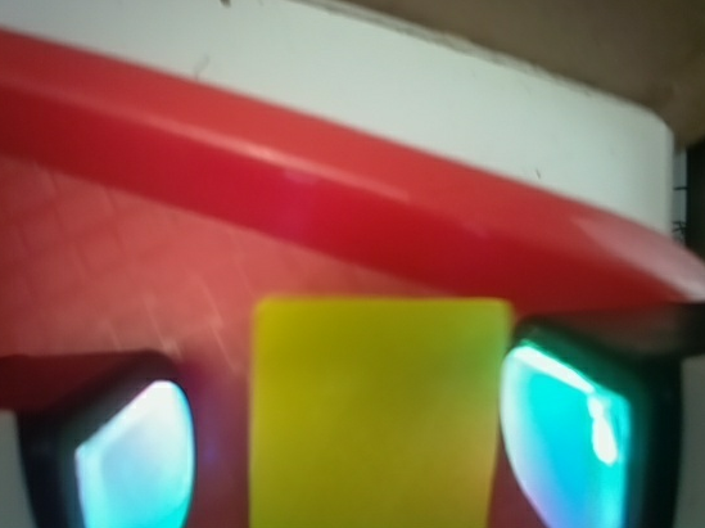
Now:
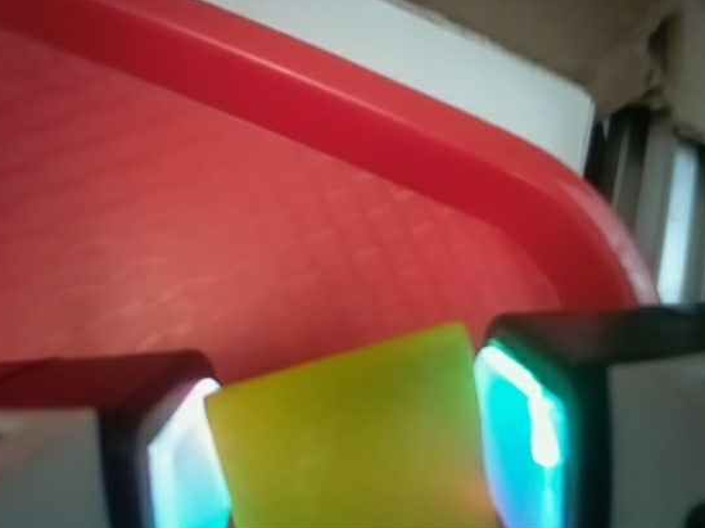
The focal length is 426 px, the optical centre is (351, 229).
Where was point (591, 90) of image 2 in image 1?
[665, 115]
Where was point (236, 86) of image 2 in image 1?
[199, 179]
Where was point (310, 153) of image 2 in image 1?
[310, 253]
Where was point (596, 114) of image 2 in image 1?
[675, 147]
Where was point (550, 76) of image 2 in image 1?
[611, 101]
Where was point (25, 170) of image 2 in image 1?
out of view
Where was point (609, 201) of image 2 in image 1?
out of view
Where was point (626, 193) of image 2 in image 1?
out of view
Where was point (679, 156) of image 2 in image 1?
out of view
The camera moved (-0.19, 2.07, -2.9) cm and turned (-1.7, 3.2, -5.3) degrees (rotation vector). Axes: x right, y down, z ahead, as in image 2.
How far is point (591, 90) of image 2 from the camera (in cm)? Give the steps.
Match in image 1: (665, 115)
Lens distortion: too large to triangulate
Depth by eye ≈ 13.7 cm
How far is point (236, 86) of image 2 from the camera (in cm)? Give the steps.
Match in image 1: (199, 179)
Lens distortion: small
Without the rotation = (199, 179) rotated by (1.7, -3.2, 5.3) degrees = (177, 150)
Parallax in y = 150 - 86 = 64 px
Pixels from centre = 150 - 229 = -79 px
Depth = (focal length × move down - pixels from centre × move ahead) / parallax = (426 × 2.07 - (-79) × (-2.9)) / 64 = (881.82 - 229.1) / 64 = 652.72 / 64 = 10.2 cm
